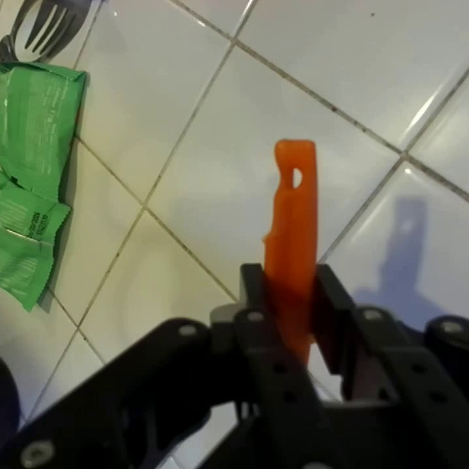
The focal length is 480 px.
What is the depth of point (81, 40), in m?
0.334
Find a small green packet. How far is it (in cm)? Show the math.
Position in the image: (34, 90)
Edge pixels: (15, 179), (41, 64)
Apparent size = sqrt((41 - 15)^2 + (179 - 64)^2) = 118 px
Real size: about 8.7 cm
Depth = focal length * real size / apparent size = 480 * 8.7 / 118 = 35.4 cm
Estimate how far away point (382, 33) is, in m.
0.214
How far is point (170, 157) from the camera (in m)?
0.293
